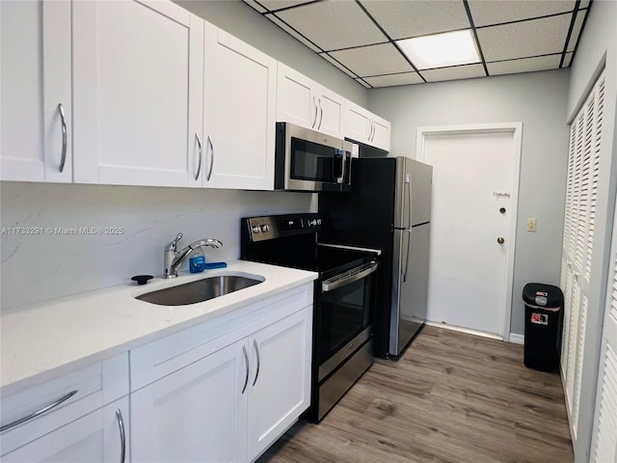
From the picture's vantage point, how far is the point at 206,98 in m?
1.67

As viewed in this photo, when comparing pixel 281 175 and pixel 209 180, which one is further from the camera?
pixel 281 175

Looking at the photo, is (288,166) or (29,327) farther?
(288,166)

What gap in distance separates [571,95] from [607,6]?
5.07 feet

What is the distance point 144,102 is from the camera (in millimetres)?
1410

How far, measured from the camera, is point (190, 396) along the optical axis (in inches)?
53.3

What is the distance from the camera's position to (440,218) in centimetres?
385

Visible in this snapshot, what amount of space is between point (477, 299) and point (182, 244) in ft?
9.61

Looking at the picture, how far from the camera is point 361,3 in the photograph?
2213mm

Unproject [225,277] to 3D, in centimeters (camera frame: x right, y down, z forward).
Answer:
(-45, 25, 206)

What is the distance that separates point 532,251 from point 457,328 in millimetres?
1034

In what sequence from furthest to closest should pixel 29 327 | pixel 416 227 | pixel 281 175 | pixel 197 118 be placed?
pixel 416 227 → pixel 281 175 → pixel 197 118 → pixel 29 327

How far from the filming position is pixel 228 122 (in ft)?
5.89

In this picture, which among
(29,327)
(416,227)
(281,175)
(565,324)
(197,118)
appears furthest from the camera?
(416,227)

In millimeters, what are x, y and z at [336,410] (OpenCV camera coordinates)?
(174, 1094, 2330)

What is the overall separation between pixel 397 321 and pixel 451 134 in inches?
77.1

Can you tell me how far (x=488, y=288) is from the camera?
366 cm

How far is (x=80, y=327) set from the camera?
118cm

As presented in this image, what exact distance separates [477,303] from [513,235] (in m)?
0.74

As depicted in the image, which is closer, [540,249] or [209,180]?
[209,180]

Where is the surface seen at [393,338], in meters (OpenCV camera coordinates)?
(0.68, 0.85, 3.04)

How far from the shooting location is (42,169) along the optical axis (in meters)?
1.12

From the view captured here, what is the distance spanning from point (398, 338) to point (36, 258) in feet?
8.20
